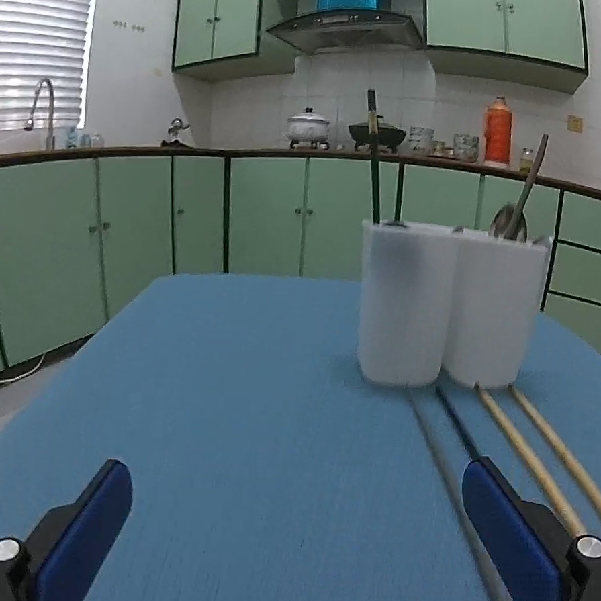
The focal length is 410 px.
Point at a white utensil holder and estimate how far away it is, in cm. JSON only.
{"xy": [410, 263], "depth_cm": 27.6}
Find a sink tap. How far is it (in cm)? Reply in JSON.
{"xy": [29, 124], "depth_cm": 120.3}
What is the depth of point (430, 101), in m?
1.94
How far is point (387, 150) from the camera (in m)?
1.93
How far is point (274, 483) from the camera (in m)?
0.21
